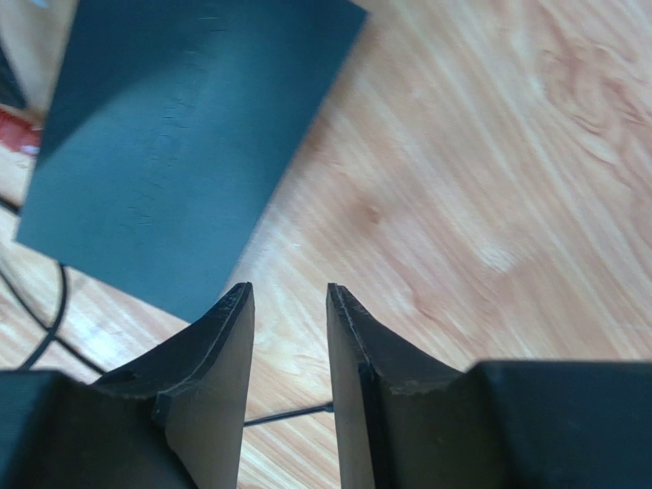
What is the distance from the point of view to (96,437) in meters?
0.04

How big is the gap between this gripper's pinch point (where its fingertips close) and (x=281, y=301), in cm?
9.1

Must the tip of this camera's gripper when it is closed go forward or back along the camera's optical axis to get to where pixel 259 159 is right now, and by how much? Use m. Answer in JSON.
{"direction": "forward", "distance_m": 0.031}

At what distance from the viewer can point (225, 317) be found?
0.11 metres

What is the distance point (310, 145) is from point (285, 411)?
0.545 feet

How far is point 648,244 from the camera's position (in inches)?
8.87

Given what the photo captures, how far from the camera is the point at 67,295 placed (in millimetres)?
235

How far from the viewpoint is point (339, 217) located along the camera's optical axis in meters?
0.22

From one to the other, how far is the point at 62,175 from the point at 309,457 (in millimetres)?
226

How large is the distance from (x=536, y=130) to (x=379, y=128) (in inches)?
2.72

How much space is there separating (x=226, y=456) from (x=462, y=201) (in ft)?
0.55

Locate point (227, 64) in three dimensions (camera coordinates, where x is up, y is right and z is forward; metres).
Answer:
(0.069, -0.038, 0.164)

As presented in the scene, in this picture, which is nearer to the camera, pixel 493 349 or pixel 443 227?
pixel 443 227

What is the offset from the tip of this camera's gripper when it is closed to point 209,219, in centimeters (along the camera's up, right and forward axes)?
(2.8, -3.9, 4.2)

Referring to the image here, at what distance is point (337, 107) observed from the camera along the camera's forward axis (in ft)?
0.64

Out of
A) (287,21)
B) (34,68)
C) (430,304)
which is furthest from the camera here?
(430,304)

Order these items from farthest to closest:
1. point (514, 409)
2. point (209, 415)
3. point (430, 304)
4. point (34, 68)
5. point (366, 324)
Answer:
point (430, 304)
point (34, 68)
point (366, 324)
point (209, 415)
point (514, 409)

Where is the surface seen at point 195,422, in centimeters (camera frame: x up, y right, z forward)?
(-2.5, -1.8, 5.9)

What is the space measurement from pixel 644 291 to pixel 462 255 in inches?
3.81

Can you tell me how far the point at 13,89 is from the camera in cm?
16.0

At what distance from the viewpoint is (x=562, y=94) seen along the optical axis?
0.20 meters

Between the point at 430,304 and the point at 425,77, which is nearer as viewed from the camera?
the point at 425,77

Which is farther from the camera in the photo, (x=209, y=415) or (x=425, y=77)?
(x=425, y=77)

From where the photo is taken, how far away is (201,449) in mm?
64

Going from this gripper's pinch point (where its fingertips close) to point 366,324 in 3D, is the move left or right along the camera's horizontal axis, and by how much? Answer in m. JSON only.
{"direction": "right", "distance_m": 0.022}

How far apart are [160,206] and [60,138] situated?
0.05 m

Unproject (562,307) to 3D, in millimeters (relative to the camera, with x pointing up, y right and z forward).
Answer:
(-33, 124, 240)
